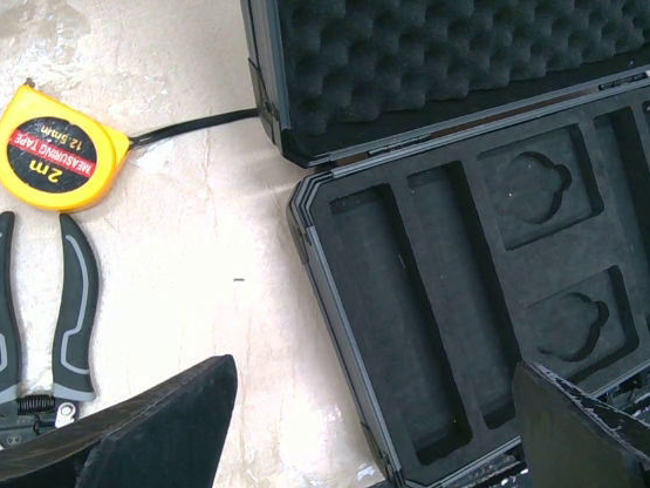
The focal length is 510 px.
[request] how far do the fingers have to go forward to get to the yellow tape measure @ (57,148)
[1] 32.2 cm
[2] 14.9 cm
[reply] 2
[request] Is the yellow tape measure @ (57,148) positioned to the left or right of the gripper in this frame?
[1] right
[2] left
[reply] 2
